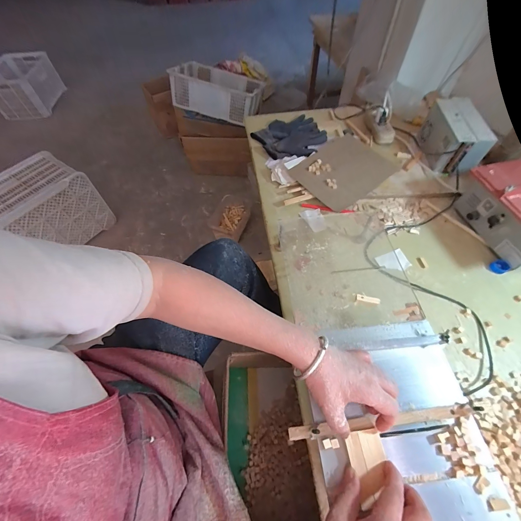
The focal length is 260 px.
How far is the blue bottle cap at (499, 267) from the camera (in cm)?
59.8
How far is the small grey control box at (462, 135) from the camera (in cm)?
75.1
